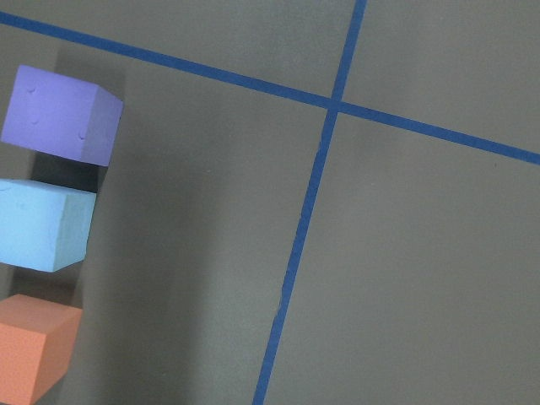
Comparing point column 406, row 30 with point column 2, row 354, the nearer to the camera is point column 2, row 354.
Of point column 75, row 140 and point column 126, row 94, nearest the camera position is point column 75, row 140.
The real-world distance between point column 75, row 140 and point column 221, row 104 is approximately 12.9 cm.
